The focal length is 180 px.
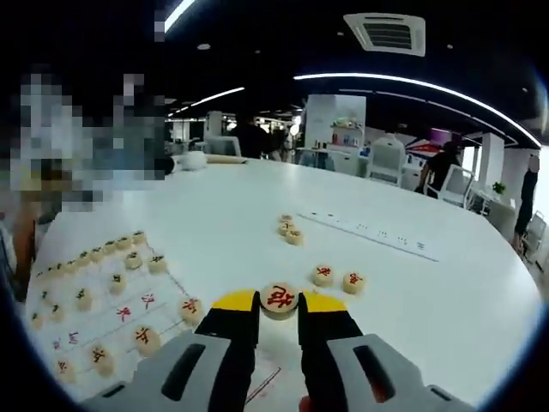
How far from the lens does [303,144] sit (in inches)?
195.67

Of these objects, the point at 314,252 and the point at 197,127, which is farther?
the point at 197,127

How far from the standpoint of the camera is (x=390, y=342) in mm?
110

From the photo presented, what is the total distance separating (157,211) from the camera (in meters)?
0.343

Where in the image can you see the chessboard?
[94,318]

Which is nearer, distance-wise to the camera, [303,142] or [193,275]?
[193,275]

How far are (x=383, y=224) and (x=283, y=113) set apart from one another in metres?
5.278

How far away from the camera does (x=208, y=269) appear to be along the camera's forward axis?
204 mm

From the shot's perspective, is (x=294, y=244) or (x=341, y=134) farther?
(x=341, y=134)

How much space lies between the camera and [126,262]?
173mm

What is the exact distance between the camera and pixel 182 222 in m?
0.310

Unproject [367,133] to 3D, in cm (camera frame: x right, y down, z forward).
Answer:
(247.6, -204.8, 427.5)

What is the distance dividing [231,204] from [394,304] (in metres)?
0.366

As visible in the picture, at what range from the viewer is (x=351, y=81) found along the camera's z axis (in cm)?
359.2

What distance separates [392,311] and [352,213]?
0.899 feet

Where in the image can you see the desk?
[428,292]

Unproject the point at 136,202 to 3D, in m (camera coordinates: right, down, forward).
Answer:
(-0.381, -0.012, 0.380)

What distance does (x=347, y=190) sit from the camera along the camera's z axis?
0.573 meters

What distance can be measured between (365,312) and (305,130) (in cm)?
526.1
